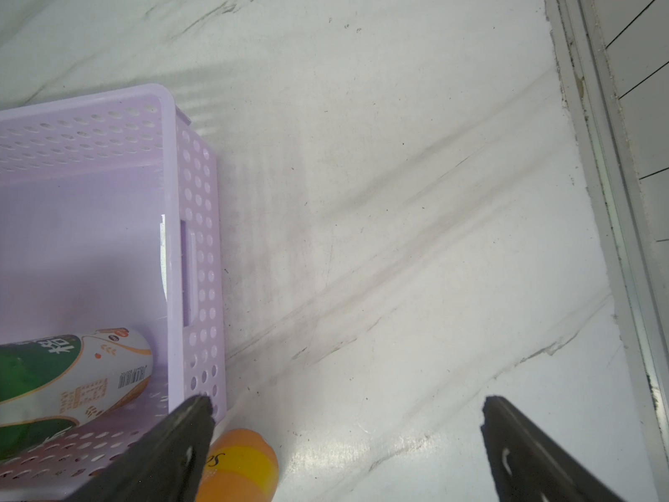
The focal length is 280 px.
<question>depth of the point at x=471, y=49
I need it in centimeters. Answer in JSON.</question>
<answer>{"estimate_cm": 26.2}</answer>
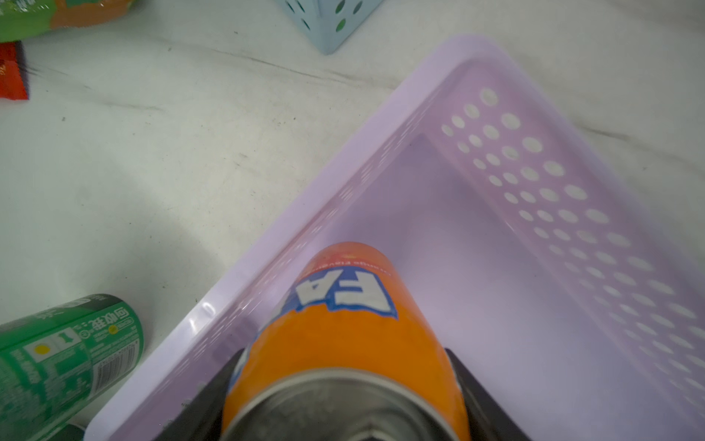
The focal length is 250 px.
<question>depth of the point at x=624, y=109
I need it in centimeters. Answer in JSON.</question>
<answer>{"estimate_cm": 18.4}</answer>
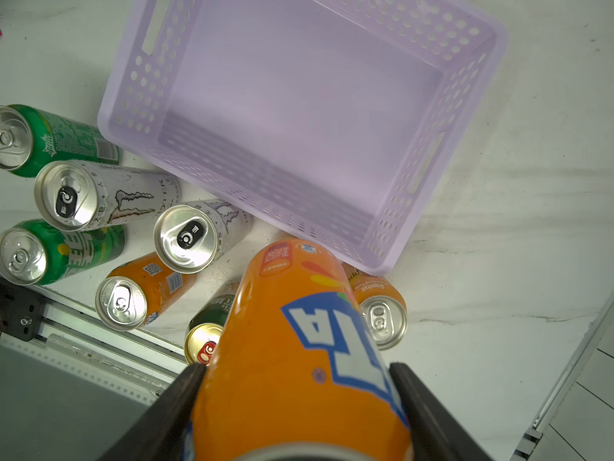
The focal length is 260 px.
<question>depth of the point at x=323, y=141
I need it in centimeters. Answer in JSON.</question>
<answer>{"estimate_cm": 34.0}</answer>
